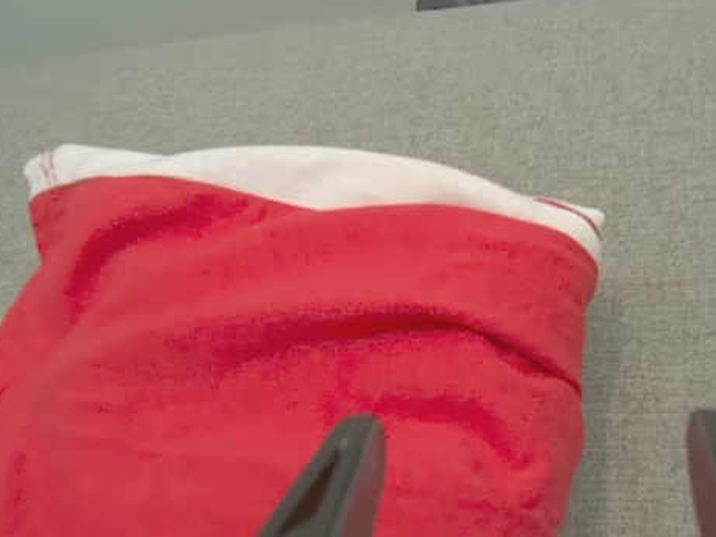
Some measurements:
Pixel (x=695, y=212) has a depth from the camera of 9 in.
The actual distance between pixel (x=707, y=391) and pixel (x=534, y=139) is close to 5 in.
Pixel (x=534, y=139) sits 10 in from the camera.
